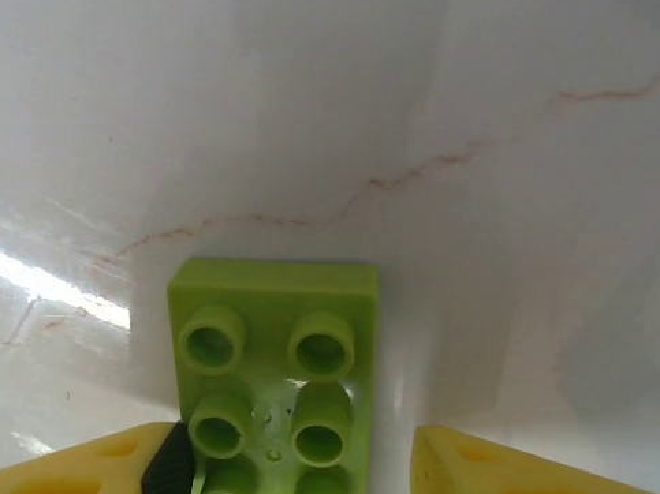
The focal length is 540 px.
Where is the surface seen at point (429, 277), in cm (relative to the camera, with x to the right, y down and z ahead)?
(1.6, 0.5, 8.9)

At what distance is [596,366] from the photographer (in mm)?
96

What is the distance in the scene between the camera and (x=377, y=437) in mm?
102

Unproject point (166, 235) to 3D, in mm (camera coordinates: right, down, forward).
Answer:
(-27, -2, 86)

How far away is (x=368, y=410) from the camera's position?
87mm

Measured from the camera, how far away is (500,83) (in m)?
0.078

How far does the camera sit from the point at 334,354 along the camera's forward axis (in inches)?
3.17

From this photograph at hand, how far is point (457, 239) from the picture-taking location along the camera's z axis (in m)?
0.087

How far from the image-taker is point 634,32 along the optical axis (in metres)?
0.076

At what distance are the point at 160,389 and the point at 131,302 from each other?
19 mm

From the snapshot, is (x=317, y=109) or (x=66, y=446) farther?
(x=66, y=446)

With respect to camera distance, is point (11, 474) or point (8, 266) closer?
point (11, 474)

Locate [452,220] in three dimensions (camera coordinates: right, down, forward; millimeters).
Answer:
(19, -4, 86)

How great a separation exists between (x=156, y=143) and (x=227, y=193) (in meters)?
0.013

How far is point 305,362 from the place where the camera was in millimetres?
79

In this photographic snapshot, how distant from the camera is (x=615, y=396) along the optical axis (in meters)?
0.098

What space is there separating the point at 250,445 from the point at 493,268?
50 mm

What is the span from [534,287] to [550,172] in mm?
19

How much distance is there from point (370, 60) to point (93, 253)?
0.177ft
